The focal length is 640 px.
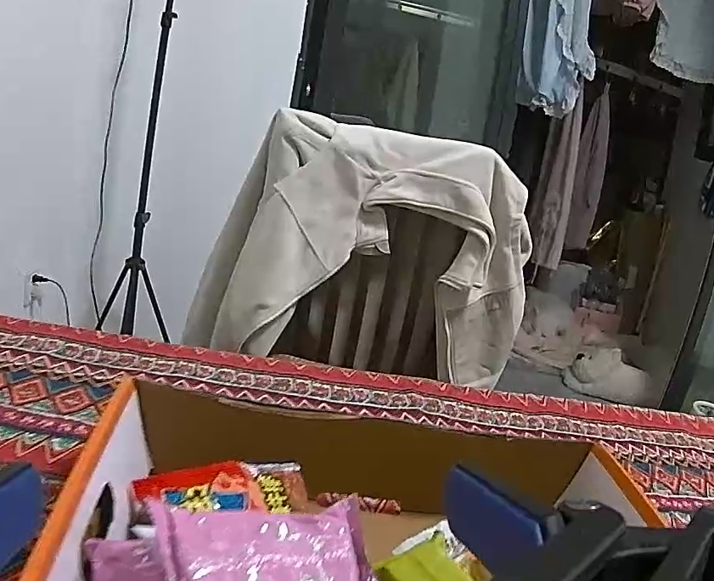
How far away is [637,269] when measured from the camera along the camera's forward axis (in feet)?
12.498

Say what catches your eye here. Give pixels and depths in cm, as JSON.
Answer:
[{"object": "green packet", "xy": [424, 578], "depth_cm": 31.1}, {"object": "pink snack packet", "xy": [259, 573], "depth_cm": 22.9}, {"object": "cardboard box", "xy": [335, 433], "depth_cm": 39.9}, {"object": "red-and-yellow packet", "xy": [216, 484], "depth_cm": 34.4}]

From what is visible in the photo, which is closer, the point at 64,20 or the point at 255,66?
the point at 64,20

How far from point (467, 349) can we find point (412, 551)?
89.6cm

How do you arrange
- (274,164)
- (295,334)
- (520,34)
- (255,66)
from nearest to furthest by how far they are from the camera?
(274,164) < (295,334) < (255,66) < (520,34)

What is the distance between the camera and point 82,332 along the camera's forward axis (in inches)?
22.45

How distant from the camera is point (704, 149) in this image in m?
3.418

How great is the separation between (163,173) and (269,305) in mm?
802

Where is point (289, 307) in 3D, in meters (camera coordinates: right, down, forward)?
(-0.119, 0.029, 1.113)

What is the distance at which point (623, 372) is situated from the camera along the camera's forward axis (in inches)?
108.14

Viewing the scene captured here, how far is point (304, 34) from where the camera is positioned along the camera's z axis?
1.778 meters

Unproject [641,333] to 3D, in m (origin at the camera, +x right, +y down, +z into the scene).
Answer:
(1.828, 0.254, 3.761)

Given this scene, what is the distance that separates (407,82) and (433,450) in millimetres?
1747

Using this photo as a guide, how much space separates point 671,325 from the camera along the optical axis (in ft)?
10.959

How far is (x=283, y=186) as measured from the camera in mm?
1101

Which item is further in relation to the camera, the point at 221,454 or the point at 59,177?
the point at 59,177

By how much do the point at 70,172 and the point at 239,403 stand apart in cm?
128.7

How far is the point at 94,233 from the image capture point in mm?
1660
